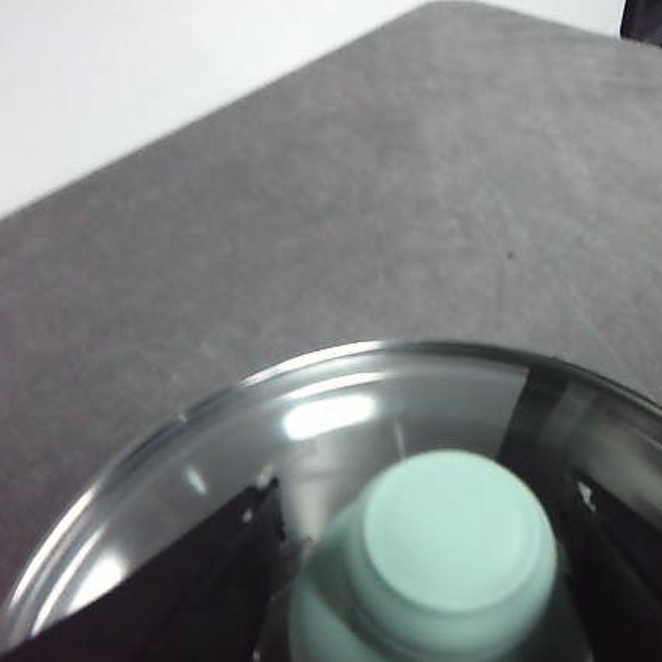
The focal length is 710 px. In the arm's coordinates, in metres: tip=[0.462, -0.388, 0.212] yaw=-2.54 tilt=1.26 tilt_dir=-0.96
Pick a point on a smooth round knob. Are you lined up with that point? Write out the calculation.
Smooth round knob: at (455, 553)
Spot straight below the gripper: (428, 495)
Gap right in the image: about 0.004 m
Gap up in the image: about -0.022 m
Image right, in the arm's axes = (cos(yaw), sin(yaw)) = (cos(-2.54), sin(-2.54)) = (-0.824, -0.566)
Image up, in the arm's axes = (-sin(yaw), cos(yaw)) = (0.566, -0.824)
Move = gap right * image right + gap up * image up = 0.004 * (-0.824, -0.566) + (-0.022) * (0.566, -0.824) = (-0.016, 0.016) m
New position = tip + move = (0.462, -0.388) + (-0.016, 0.016) = (0.446, -0.372) m
Distance to move = sqrt((-0.016)^2 + 0.016^2) = 0.023 m
Lined up (within 0.02 m)? 0.023 >= 0.02, so no
